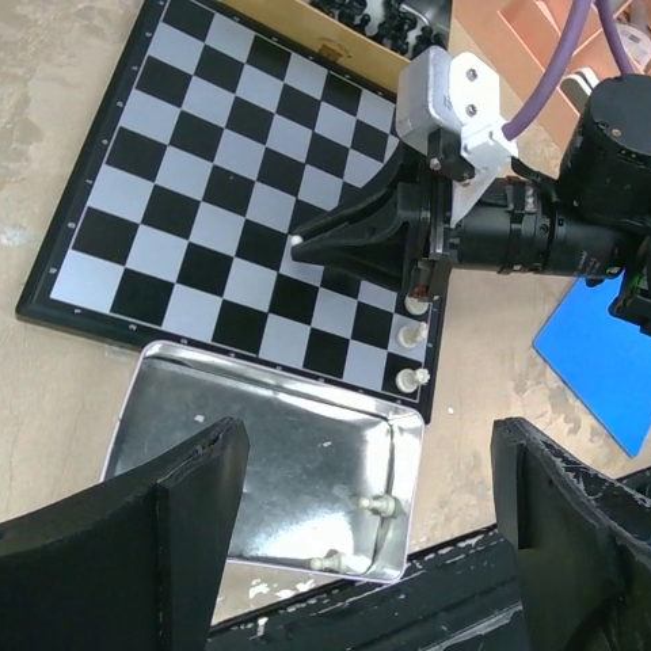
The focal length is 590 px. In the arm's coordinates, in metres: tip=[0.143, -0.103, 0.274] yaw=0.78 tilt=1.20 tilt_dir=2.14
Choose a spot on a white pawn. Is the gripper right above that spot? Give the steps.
White pawn: at (412, 379)
Going straight down, the gripper lands at: (191, 484)
Gap right in the image ≈ 0.149 m
Gap up in the image ≈ 0.082 m
Image right, in the arm's axes = (cos(yaw), sin(yaw)) = (cos(0.78), sin(0.78)) = (0.711, 0.703)
Image up, in the arm's axes = (-sin(yaw), cos(yaw)) = (-0.703, 0.711)
Move = gap right × image right + gap up × image up = 0.149 × (0.711, 0.703) + 0.082 × (-0.703, 0.711) = (0.048, 0.163) m
Target = tip + move = (0.143, -0.103) + (0.048, 0.163) = (0.191, 0.060) m
Distance to move = √(0.048² + 0.163²) = 0.170 m
Lined up (within 0.02 m)? 0.170 ≥ 0.02, so no
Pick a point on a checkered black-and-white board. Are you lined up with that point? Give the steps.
Checkered black-and-white board: at (236, 139)
Going straight down, the gripper lands at: (191, 484)
Gap right in the image ≈ -0.001 m
Gap up in the image ≈ 0.244 m
Image right, in the arm's axes = (cos(yaw), sin(yaw)) = (cos(0.78), sin(0.78)) = (0.711, 0.703)
Image up, in the arm's axes = (-sin(yaw), cos(yaw)) = (-0.703, 0.711)
Move = gap right × image right + gap up × image up = -0.001 × (0.711, 0.703) + 0.244 × (-0.703, 0.711) = (-0.172, 0.173) m
Target = tip + move = (0.143, -0.103) + (-0.172, 0.173) = (-0.029, 0.070) m
Distance to move = √((-0.172)² + 0.173²) = 0.244 m
Lined up (within 0.02 m)? 0.244 ≥ 0.02, so no
